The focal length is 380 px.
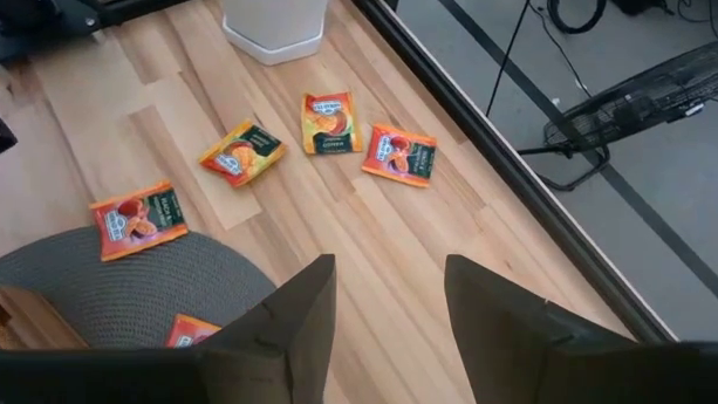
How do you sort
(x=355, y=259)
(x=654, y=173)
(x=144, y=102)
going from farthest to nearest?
(x=654, y=173) → (x=144, y=102) → (x=355, y=259)

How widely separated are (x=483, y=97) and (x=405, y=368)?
1411 mm

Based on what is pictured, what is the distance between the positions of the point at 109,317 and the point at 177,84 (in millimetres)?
262

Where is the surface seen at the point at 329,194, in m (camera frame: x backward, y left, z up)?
(-0.408, 0.031, 0.007)

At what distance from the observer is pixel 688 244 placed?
4.672 feet

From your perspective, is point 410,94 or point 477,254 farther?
point 410,94

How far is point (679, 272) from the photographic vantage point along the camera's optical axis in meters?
1.373

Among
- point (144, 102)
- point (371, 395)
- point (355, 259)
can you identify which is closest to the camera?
point (371, 395)

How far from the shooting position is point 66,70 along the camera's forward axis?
42.8cm

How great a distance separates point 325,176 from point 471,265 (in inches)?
13.02

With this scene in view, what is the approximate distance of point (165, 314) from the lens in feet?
1.114

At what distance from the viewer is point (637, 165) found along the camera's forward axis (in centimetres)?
153.5

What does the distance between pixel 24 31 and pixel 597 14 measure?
193.4 centimetres

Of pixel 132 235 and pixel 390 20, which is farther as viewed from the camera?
pixel 390 20

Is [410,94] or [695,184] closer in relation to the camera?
[410,94]

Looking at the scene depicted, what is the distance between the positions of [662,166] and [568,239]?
5.074 feet

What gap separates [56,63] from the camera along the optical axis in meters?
0.430

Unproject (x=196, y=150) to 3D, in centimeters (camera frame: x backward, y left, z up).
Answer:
(-41.0, 17.6, 5.6)

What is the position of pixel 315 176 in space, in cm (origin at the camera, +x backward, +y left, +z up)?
(-41.5, 4.7, 2.8)

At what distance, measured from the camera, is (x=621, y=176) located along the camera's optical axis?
4.944ft

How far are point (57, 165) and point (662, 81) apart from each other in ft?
4.836

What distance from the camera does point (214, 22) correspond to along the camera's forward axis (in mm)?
482

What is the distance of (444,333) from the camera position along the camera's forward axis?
0.366 metres
